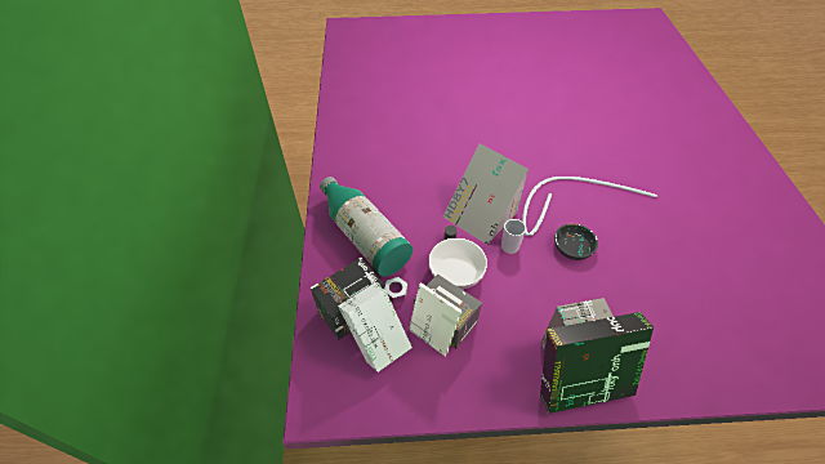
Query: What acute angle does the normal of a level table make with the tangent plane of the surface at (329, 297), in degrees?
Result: 89
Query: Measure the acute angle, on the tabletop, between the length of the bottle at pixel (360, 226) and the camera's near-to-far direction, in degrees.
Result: 37
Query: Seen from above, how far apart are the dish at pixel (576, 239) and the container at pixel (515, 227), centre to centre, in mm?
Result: 103
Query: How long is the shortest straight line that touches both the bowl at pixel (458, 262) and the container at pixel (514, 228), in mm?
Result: 44
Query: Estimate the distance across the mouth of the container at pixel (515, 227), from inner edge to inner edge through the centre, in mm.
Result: 31
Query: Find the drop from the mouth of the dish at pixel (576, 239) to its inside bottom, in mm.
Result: 15
